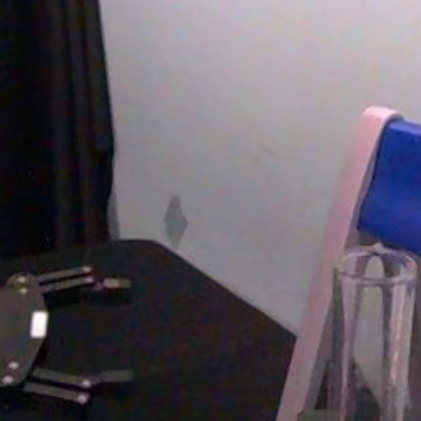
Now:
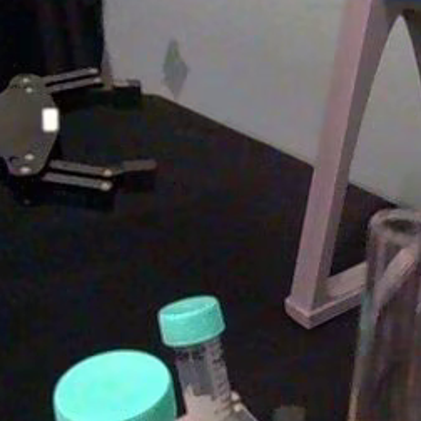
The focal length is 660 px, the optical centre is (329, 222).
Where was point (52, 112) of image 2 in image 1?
[42, 316]
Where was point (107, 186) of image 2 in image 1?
[84, 397]
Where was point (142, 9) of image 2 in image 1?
[150, 162]
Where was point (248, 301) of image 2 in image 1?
out of view
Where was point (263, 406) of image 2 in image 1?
out of view
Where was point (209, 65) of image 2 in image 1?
[207, 225]
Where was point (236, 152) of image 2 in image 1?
[224, 316]
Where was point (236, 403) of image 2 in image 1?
out of view
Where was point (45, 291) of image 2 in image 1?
out of view
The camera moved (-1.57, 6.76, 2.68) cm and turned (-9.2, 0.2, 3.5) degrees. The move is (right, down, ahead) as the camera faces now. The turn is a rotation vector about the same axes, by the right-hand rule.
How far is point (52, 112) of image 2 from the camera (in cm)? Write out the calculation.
In image 1: (42, 316)
Lens distortion: small
Without the rotation = (42, 316) rotated by (9.2, -0.2, -3.5) degrees = (46, 227)
Disparity in y = 227 − 112 = 115 px
Pixels from centre = 227 − 222 = 5 px
Depth = (focal length × move down − pixels from centre × move ahead) / disparity = (660 × 6.76 − 5 × 2.68) / 115 = (4461.6 − 13.4) / 115 = 4448.2 / 115 = 38.7 cm
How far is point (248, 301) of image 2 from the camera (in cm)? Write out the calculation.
In image 1: out of view, so can't triangulate
Depth by eye ≈ 45.6 cm
